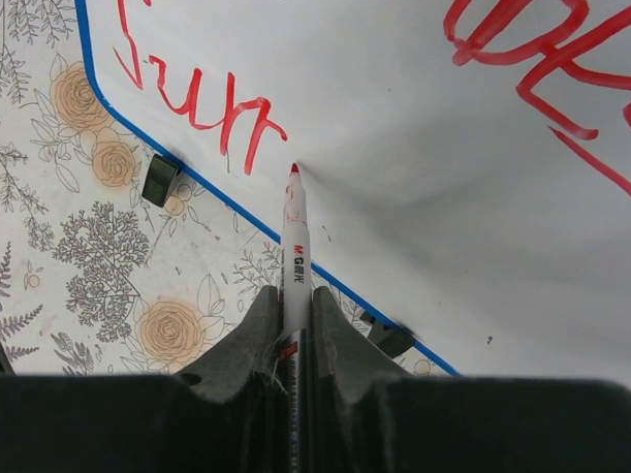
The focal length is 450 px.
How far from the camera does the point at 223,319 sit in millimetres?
268

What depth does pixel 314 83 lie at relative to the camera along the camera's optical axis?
0.153 meters

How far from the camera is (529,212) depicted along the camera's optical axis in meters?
0.143

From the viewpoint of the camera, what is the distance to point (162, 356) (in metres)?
0.272

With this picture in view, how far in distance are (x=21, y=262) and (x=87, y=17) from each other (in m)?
0.159

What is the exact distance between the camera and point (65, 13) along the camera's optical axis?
0.815 feet

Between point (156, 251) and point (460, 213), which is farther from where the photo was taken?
point (156, 251)

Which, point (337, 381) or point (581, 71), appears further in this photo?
point (581, 71)

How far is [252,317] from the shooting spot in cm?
11.0

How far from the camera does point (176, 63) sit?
0.182 meters

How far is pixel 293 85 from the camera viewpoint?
15.8 cm

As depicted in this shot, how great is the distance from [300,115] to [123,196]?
0.145m

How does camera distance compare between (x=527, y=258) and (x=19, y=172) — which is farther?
(x=19, y=172)

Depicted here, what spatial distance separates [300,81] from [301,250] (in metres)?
0.061

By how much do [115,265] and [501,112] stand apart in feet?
0.752

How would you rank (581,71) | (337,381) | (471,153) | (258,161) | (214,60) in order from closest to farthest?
(337,381), (581,71), (471,153), (214,60), (258,161)

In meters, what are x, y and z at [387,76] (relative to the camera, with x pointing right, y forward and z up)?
(0.022, 0.137, 0.048)

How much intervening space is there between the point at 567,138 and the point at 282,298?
0.088 m

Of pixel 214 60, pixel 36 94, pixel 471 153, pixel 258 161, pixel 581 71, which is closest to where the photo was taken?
pixel 581 71

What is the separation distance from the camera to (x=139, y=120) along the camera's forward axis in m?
0.224

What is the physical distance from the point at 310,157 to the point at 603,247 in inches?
4.13

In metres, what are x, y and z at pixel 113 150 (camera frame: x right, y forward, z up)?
(-0.119, 0.257, 0.051)

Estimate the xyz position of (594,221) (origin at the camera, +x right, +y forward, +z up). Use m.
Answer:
(0.082, 0.134, 0.004)
